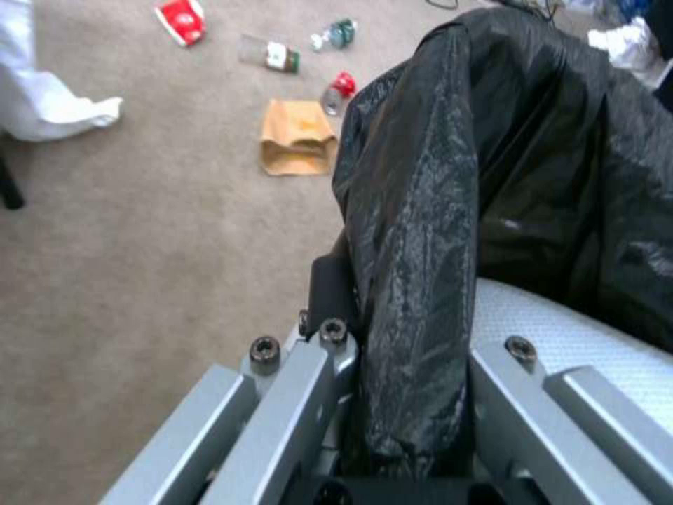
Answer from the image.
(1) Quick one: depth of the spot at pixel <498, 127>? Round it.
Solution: 16 centimeters.
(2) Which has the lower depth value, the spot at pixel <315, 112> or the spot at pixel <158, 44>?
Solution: The spot at pixel <315, 112>.
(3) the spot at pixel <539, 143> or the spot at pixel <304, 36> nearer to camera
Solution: The spot at pixel <539, 143>.
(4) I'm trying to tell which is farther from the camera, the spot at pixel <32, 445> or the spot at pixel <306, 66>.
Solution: The spot at pixel <306, 66>.
